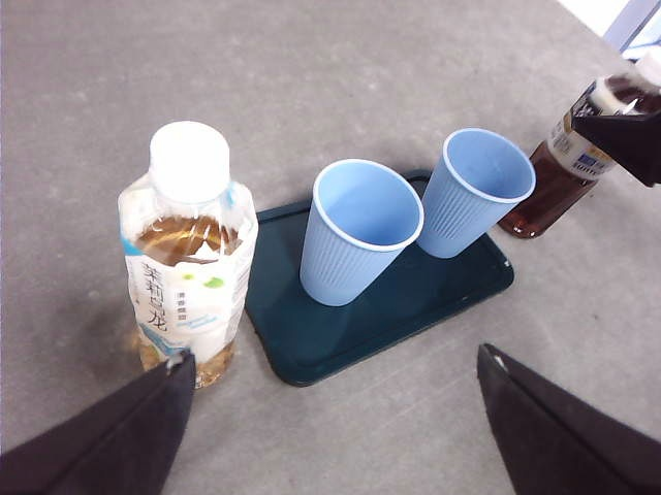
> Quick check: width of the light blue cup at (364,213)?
7 cm
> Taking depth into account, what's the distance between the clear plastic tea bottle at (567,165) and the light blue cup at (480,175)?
8 cm
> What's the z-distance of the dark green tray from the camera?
38 cm
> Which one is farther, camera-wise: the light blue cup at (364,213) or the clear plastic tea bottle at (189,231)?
the light blue cup
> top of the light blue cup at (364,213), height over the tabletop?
11 cm
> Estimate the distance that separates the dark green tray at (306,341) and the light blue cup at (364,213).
11 cm
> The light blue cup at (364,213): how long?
12 cm
